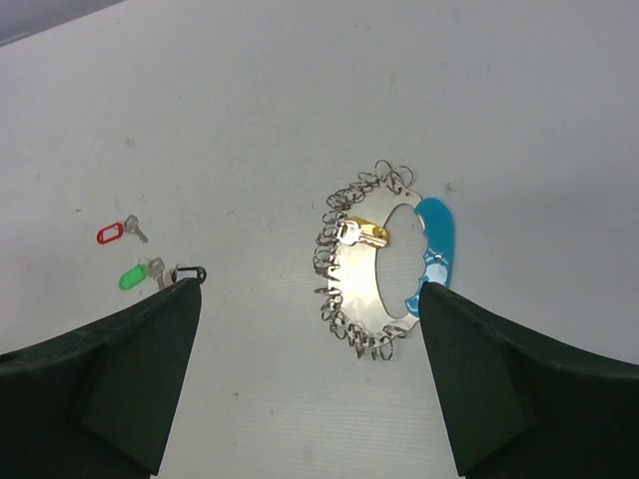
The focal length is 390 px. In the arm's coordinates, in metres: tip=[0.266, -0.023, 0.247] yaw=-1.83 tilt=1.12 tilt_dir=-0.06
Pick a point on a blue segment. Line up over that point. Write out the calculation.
Blue segment: at (435, 217)
Where the gripper would land: (410, 310)
Gap right in the picture ≈ 0.028 m
Gap up in the picture ≈ 0.089 m
Picture right, in the arm's axes = (cos(yaw), sin(yaw)) = (cos(-1.83), sin(-1.83)) = (-0.256, -0.967)
Picture up, in the arm's axes = (-sin(yaw), cos(yaw)) = (0.967, -0.256)
Move = gap right · picture right + gap up · picture up = 0.028 · (-0.256, -0.967) + 0.089 · (0.967, -0.256) = (0.079, -0.050) m
New position = tip + move = (0.266, -0.023) + (0.079, -0.050) = (0.345, -0.073) m
Length of the move = √(0.079² + (-0.050)²) = 0.093 m
Lined up before the move (within 0.02 m)? 0.093 ≥ 0.02, so no
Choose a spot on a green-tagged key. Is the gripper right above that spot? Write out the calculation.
Green-tagged key: at (134, 276)
Where the gripper would land: (410, 310)
Gap right in the picture ≈ -0.353 m
Gap up in the picture ≈ 0.045 m
Picture right, in the arm's axes = (cos(yaw), sin(yaw)) = (cos(-1.83), sin(-1.83)) = (-0.256, -0.967)
Picture up, in the arm's axes = (-sin(yaw), cos(yaw)) = (0.967, -0.256)
Move = gap right · picture right + gap up · picture up = -0.353 · (-0.256, -0.967) + 0.045 · (0.967, -0.256) = (0.134, 0.330) m
New position = tip + move = (0.266, -0.023) + (0.134, 0.330) = (0.400, 0.307) m
Length of the move = √(0.134² + 0.330²) = 0.356 m
Lined up (within 0.02 m)? 0.356 ≥ 0.02, so no
